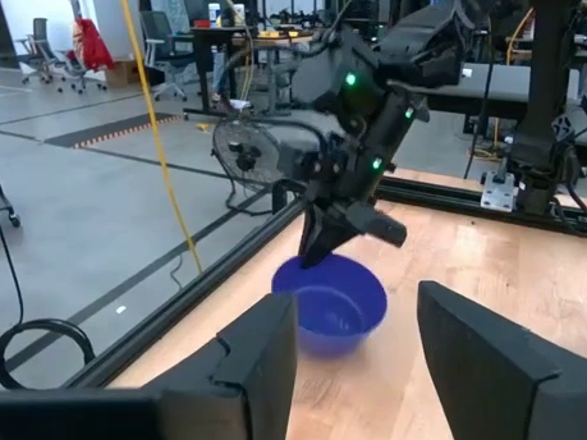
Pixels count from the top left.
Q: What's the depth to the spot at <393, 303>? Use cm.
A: 50.0 centimetres, roughly.
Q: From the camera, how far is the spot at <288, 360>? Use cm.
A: Estimated at 8.8 centimetres.
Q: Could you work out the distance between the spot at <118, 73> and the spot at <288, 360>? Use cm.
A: That's roughly 724.5 centimetres.
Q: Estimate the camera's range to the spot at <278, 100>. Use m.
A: I'd estimate 5.392 metres.
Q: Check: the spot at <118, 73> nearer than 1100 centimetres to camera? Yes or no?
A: yes
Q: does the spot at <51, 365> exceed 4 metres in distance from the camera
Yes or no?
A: no
